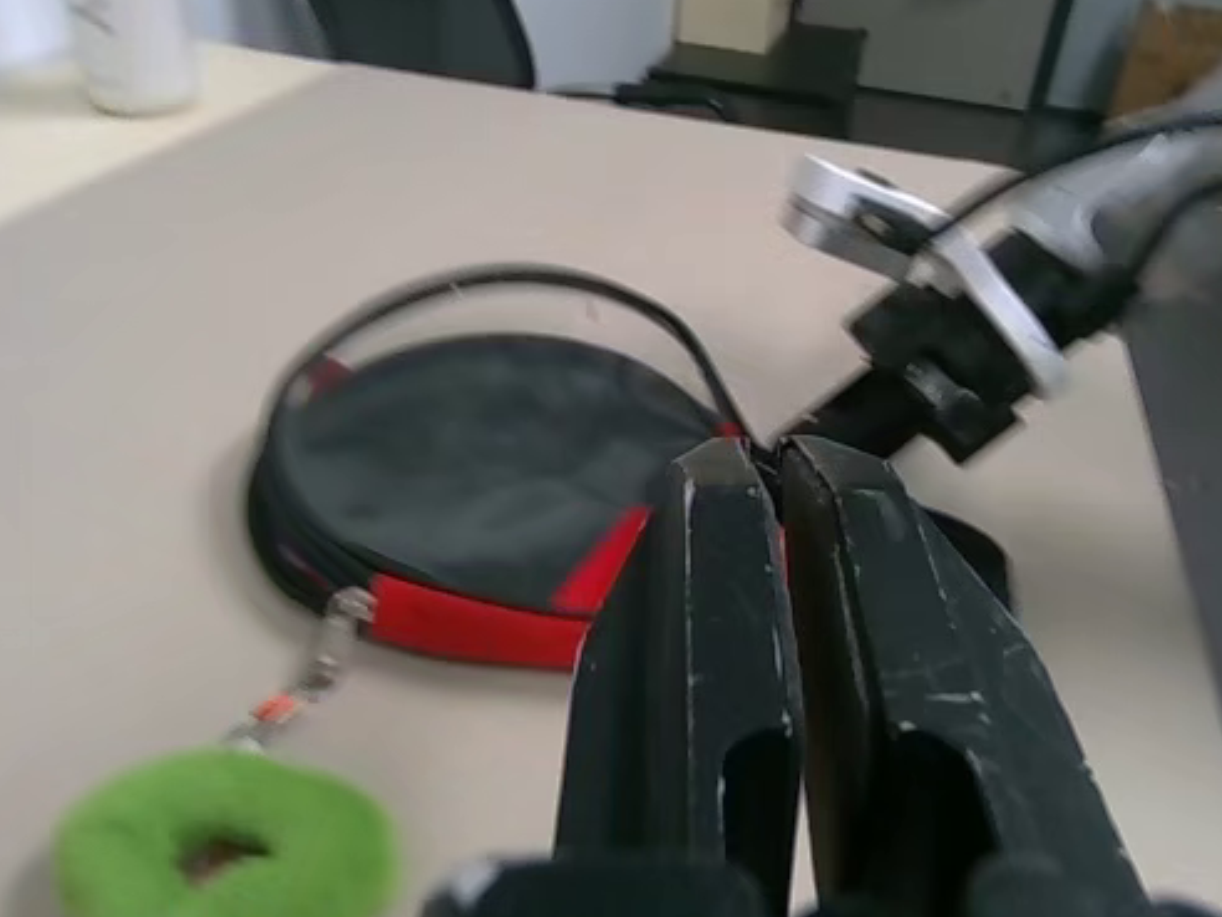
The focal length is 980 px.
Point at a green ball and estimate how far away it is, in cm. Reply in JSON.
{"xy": [306, 843], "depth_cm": 22.6}
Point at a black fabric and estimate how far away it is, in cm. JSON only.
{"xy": [478, 463], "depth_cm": 35.6}
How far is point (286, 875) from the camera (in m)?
0.219
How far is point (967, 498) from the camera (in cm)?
36.6
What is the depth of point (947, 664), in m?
0.067
